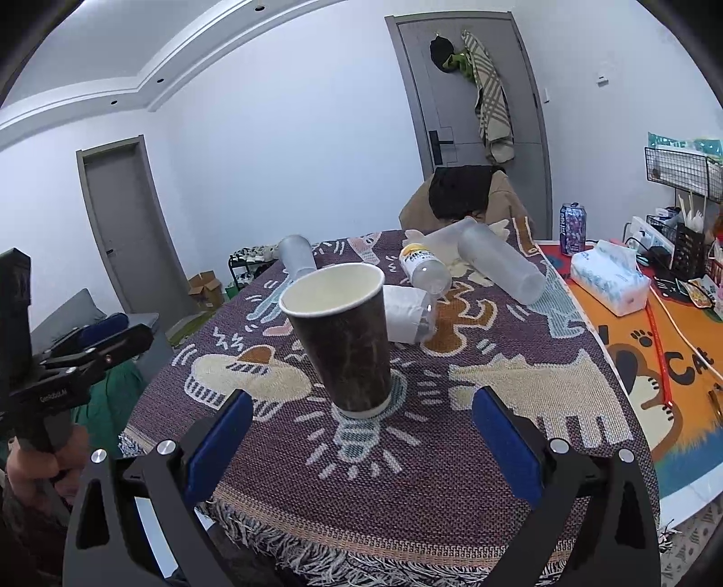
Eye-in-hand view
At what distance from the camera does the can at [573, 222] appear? 435 mm
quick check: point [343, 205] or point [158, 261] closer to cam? point [343, 205]
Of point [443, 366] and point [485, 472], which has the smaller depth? point [485, 472]
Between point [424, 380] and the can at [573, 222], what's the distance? 476 mm
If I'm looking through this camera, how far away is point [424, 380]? 292 mm
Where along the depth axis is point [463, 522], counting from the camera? 149 mm
